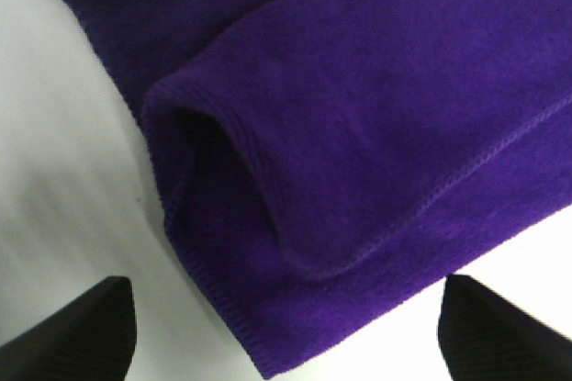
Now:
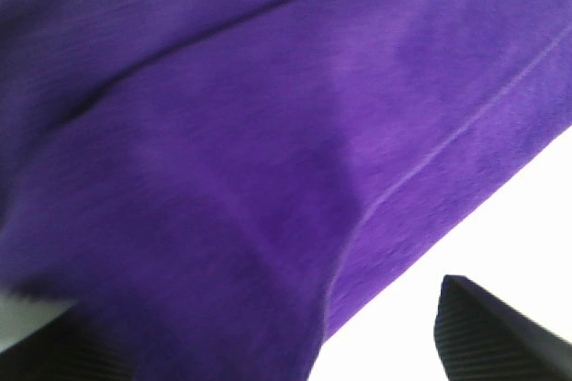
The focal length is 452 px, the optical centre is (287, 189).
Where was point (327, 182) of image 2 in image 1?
[451, 108]
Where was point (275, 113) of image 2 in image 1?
[399, 47]
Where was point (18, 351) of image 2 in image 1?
on the gripper
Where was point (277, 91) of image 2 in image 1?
[400, 28]
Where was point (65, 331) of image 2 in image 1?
on the gripper
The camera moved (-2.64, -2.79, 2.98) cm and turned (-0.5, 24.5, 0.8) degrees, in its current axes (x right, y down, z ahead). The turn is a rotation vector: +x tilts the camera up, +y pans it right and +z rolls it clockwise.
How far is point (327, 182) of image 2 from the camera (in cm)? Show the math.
Same point in image 1: (451, 108)
Lens distortion: small
Corrected for the turn = (451, 108) rotated by (0.5, -24.5, -0.8) degrees = (250, 108)
Parallax in x = 250 - 327 = -77 px
Pixels from centre = 250 - 287 = -37 px
Depth = (focal length · move right - pixels from centre · move ahead) / parallax = (452 · (-2.64) - (-37) · 2.98) / (-77) = (-1193.28 - (-110.26)) / (-77) = -1083.02 / (-77) = 14.1 cm
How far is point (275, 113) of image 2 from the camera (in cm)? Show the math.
Same point in image 1: (399, 47)
Lens distortion: small
Corrected for the turn = (399, 47) rotated by (0.5, -24.5, -0.8) degrees = (201, 44)
Parallax in x = 201 - 275 = -74 px
Pixels from centre = 201 - 287 = -86 px
Depth = (focal length · move right - pixels from centre · move ahead) / parallax = (452 · (-2.64) - (-86) · 2.98) / (-74) = (-1193.28 - (-256.28)) / (-74) = -937 / (-74) = 12.7 cm
